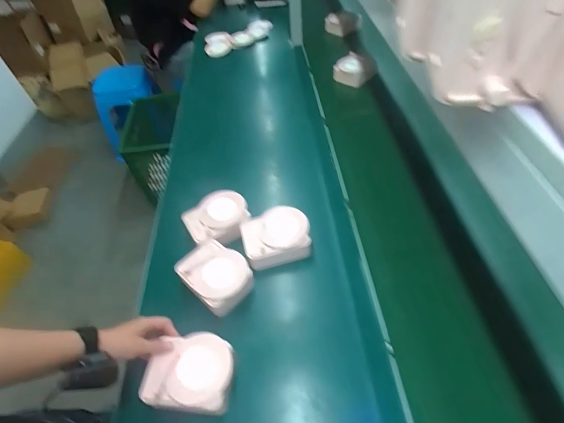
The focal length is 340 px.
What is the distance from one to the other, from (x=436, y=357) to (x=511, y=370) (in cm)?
11.4

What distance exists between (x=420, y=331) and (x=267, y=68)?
1258 mm

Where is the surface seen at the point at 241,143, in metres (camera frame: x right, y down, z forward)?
(-0.146, -0.246, 1.219)

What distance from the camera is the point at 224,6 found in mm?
1809

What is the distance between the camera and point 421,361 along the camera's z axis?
59.0 centimetres

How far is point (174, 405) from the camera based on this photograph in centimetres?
48.4

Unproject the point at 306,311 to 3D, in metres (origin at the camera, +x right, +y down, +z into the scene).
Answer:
(0.045, 0.187, 0.631)

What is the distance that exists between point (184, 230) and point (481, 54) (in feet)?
4.481

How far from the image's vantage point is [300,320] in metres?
0.623

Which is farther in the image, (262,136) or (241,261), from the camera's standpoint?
(262,136)

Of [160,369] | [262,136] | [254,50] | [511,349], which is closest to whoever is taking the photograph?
[160,369]

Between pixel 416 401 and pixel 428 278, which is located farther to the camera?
pixel 428 278

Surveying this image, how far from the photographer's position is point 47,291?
147.9 cm

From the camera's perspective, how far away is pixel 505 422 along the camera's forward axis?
52.3 centimetres

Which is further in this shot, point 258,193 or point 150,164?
point 150,164

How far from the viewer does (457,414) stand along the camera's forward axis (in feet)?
1.793

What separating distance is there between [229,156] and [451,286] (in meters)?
0.900

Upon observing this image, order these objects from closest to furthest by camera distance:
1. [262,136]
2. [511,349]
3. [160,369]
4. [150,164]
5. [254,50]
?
[160,369] → [511,349] → [262,136] → [254,50] → [150,164]

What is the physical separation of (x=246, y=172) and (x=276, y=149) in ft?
0.517

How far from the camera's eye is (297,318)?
0.627 meters

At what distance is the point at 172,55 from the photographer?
6.045ft

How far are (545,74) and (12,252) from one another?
190.1cm

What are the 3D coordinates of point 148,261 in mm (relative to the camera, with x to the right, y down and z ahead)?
(-583, 219, 1469)
